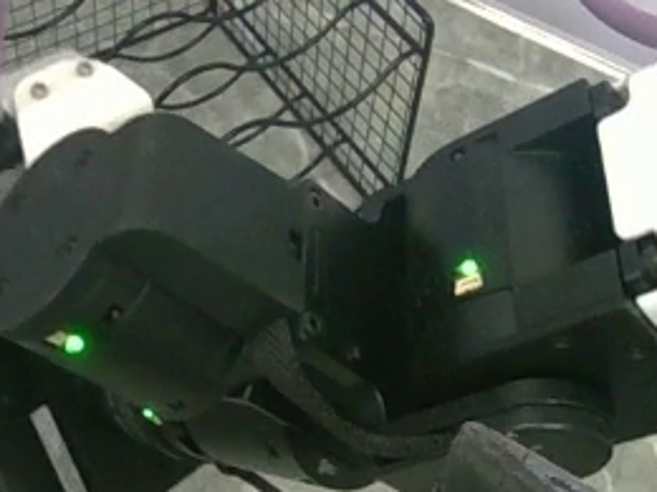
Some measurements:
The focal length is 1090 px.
Tell me how far into the scene the surface at 415,253 sits, measured from the camera.
1: 0.284 metres 2: 0.570 metres
1
Looking at this photo, is the surface at 165,298 or the surface at 210,18 farther from where the picture was taken?
1: the surface at 210,18 2: the surface at 165,298
1
Check whether the distance from the camera to the surface at 251,203 exceeds 0.16 metres.
1: No 2: Yes
2
distance from camera to the surface at 655,162?
1: 1.096 metres 2: 0.245 metres 3: 0.519 metres 4: 2.314 metres
2
distance from camera to the surface at 41,485?
1: 0.586 metres 2: 0.224 metres 3: 0.362 metres
3
Find the distance between the surface at 403,301 and the camera.
1: 0.410 metres 2: 0.284 metres
2
Quick check: how far is the surface at 165,298 from the surface at 251,203?
1: 0.021 metres 2: 0.031 metres
2
